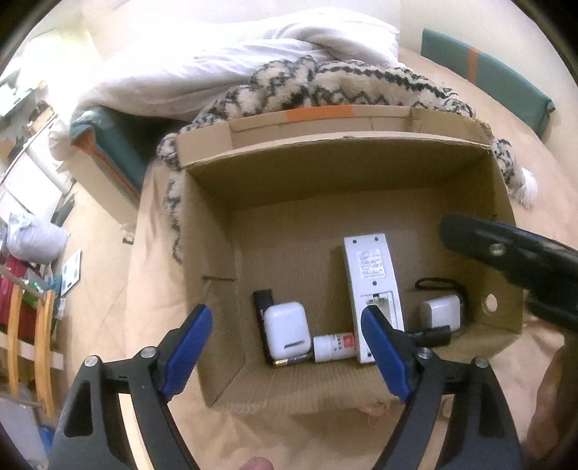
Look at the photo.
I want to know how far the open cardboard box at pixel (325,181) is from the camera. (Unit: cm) 21.4
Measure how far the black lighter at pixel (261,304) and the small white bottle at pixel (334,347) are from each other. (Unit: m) 0.088
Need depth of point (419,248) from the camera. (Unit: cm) 23.8
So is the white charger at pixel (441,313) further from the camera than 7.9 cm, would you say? Yes.
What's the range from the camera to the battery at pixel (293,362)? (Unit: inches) 8.3
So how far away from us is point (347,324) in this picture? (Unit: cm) 22.3
